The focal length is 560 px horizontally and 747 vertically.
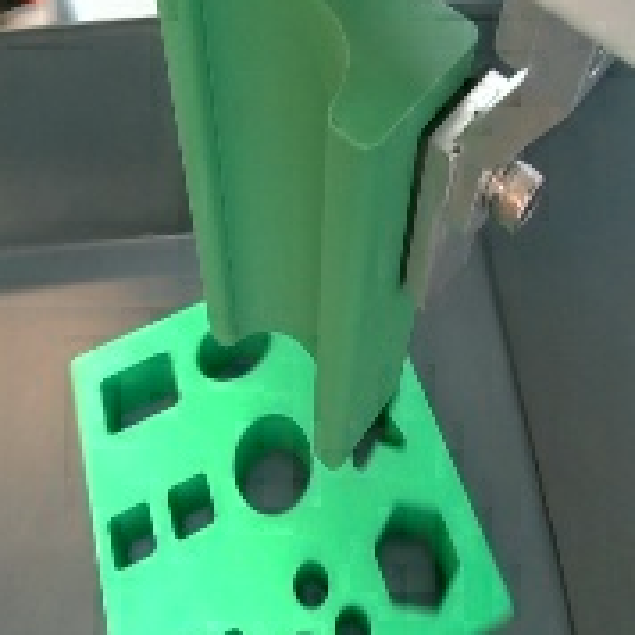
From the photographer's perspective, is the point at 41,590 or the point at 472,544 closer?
the point at 472,544

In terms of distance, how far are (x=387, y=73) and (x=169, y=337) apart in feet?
1.097

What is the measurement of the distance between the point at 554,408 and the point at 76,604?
36.0cm

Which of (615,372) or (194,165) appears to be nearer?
(194,165)

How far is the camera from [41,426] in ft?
1.437

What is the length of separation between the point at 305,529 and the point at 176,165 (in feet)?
0.813

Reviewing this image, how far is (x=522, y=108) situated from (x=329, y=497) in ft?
0.963

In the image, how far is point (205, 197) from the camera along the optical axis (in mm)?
155

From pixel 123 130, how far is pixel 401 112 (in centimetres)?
38.5

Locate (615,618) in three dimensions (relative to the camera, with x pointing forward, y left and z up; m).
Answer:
(0.361, -0.189, -0.143)

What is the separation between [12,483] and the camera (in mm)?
420

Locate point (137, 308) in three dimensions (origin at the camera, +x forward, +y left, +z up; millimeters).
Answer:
(480, 156, 6)

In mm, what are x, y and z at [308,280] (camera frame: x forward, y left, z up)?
(175, 3, 9)

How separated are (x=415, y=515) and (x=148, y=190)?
296 mm

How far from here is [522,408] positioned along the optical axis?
44.6 cm

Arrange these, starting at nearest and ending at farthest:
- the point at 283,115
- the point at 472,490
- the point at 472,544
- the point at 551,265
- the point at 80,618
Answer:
1. the point at 283,115
2. the point at 472,544
3. the point at 80,618
4. the point at 472,490
5. the point at 551,265

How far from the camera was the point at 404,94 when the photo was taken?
0.103 meters

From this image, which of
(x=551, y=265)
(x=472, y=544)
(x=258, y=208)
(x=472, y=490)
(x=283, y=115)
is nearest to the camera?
(x=283, y=115)

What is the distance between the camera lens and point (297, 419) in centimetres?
38.9

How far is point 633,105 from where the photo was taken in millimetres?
422

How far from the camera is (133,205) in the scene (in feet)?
1.592

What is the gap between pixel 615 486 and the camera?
0.377 metres

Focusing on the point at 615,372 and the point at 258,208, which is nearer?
the point at 258,208
